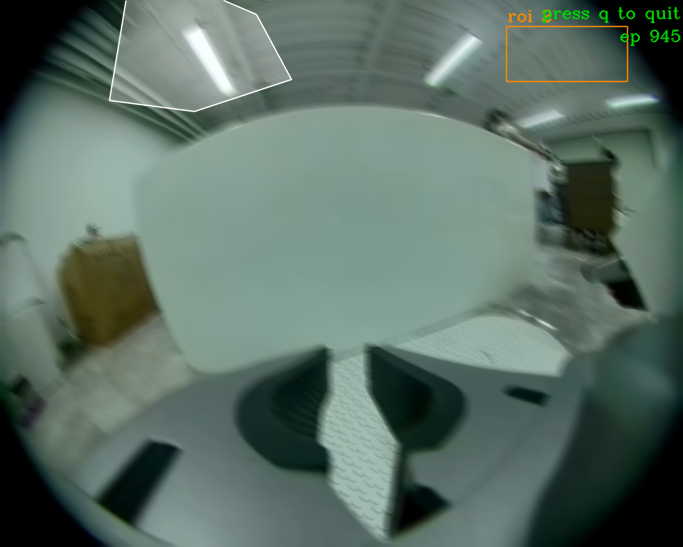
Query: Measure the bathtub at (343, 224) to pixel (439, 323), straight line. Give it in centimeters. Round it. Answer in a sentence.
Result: It comes to 39 centimeters.
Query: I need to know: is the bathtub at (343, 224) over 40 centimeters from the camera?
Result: no
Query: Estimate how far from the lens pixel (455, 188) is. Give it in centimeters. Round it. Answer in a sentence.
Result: That's 33 centimeters.
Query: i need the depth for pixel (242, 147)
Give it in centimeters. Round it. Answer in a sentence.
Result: It's roughly 24 centimeters from the lens.
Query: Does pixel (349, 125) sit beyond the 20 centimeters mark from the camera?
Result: yes
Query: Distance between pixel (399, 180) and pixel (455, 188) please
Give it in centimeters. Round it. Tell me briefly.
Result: roughly 16 centimeters
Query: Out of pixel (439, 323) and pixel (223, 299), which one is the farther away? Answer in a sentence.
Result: It's pixel (439, 323).
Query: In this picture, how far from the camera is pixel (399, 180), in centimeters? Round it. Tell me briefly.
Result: 31 centimeters, roughly.
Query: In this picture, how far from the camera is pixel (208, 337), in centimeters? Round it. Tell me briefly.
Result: 33 centimeters or so.
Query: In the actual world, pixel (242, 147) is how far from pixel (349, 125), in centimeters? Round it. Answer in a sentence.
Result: The distance is about 22 centimeters.
